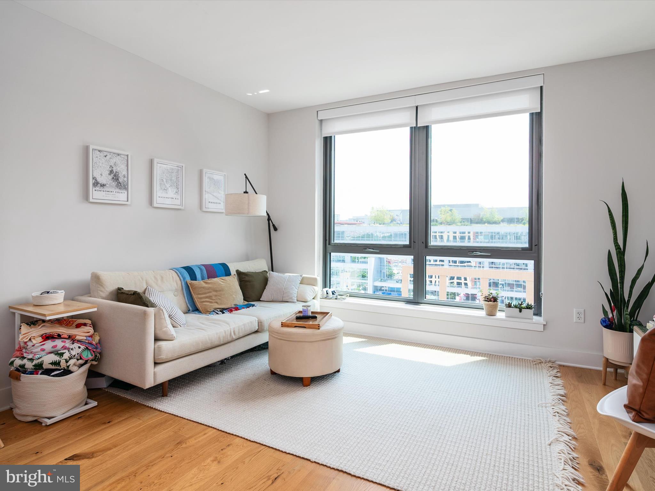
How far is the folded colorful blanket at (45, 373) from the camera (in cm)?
234.8
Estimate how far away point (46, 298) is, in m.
2.54
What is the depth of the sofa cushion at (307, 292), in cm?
432.4
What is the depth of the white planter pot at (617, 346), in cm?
295.1
